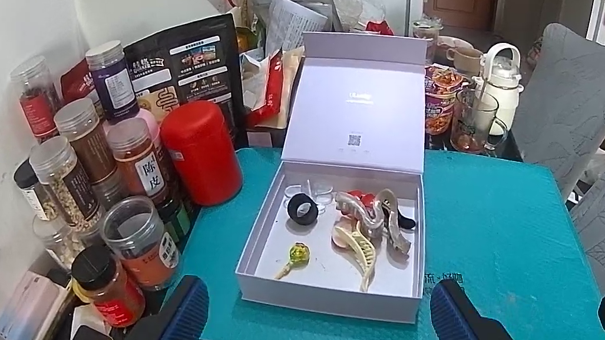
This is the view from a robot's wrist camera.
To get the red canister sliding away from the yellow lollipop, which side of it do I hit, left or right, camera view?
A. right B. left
A
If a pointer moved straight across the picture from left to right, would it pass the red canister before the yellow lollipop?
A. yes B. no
A
